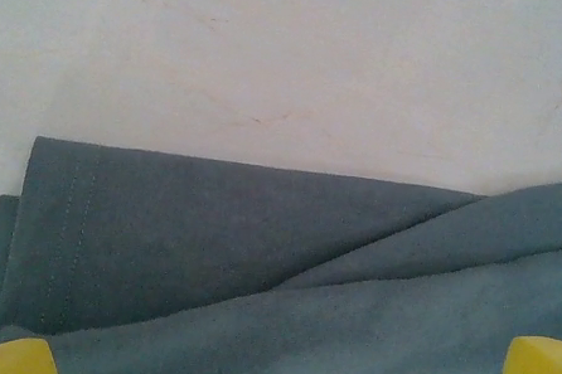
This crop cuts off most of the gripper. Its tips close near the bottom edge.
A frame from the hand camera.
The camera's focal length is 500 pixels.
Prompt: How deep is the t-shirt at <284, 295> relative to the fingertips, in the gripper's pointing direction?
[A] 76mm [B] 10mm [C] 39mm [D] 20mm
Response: [A]

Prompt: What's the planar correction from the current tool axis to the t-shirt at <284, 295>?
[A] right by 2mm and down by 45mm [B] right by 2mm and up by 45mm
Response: [A]

